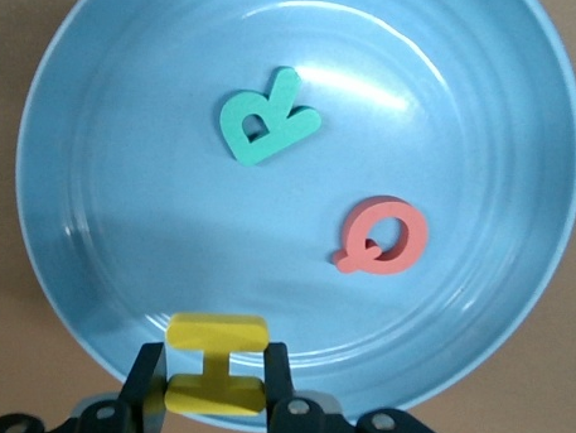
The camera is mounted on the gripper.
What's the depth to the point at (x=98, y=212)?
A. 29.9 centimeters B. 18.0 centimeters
B
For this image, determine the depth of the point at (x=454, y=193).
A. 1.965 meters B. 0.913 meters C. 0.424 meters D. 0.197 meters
D
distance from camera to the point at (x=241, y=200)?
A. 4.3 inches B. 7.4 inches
B
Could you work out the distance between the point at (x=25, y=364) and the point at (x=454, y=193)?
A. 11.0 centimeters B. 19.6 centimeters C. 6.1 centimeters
B
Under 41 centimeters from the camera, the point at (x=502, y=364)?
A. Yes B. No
A
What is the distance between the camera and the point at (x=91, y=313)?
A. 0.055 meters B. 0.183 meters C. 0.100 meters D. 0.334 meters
B
